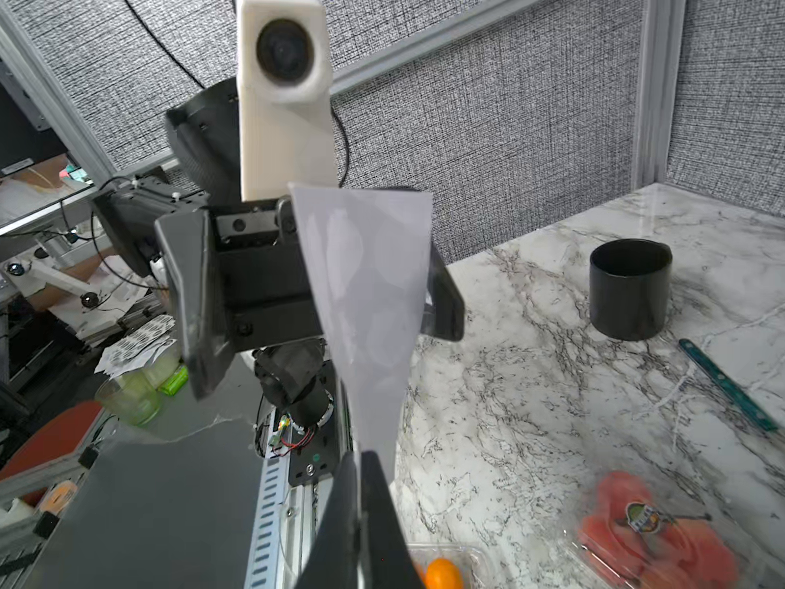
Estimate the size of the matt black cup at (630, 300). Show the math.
True span ≈ 12.7 cm
Edge pixels: (630, 340), (631, 239)
Span in the image = sqrt((631 - 630)^2 + (340 - 239)^2) = 101 px
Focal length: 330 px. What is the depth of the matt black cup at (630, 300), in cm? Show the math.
Distance = focal length * true span / span in the image = 330 * 12.7 / 101 = 41.5 cm
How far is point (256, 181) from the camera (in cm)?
14.5
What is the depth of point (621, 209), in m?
0.67
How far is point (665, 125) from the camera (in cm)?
67.2
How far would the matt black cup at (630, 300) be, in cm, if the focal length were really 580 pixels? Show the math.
Distance = focal length * true span / span in the image = 580 * 12.7 / 101 = 72.9 cm
